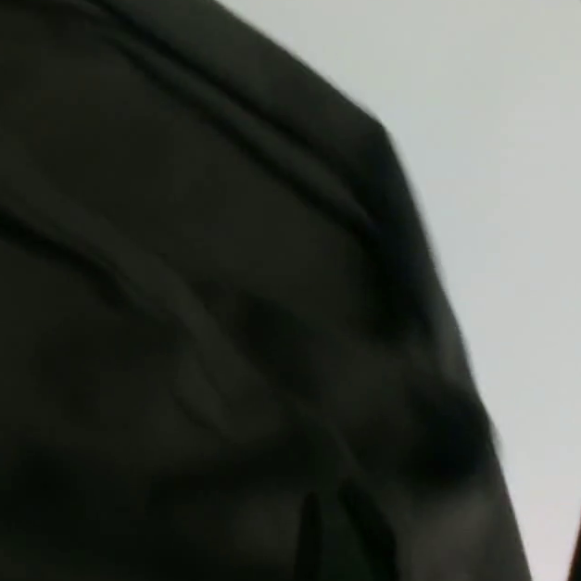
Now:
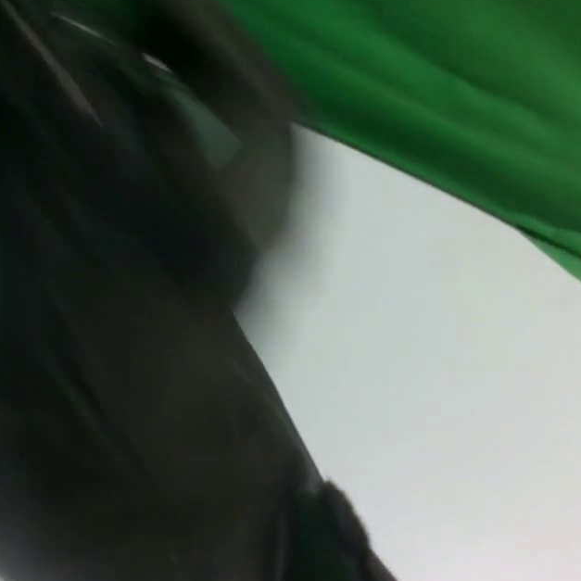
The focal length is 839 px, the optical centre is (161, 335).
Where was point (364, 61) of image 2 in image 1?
out of view
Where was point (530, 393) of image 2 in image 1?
[568, 345]
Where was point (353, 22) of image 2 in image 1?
out of view
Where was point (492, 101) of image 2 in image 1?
out of view
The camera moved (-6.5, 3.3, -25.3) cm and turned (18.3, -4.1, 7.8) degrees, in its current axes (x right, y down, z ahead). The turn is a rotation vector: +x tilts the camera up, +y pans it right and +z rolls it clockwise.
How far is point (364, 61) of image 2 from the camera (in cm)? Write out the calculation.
In image 1: out of view, so can't triangulate
Estimated depth: about 54.3 cm
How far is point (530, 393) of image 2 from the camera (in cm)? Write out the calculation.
In image 1: (568, 345)
Lens distortion: small
Corrected for the turn = (568, 345) rotated by (-18.3, 4.1, -7.8) degrees = (683, 562)
Shift in y = 562 - 393 = 169 px
Pixels from centre = 562 - 335 = 227 px
Depth = (focal length * move down - pixels from centre * move ahead) / shift = (839 * 3.3 - 227 * (-25.3)) / 169 = (2768.7 - (-5743.1)) / 169 = 8511.8 / 169 = 50.4 cm
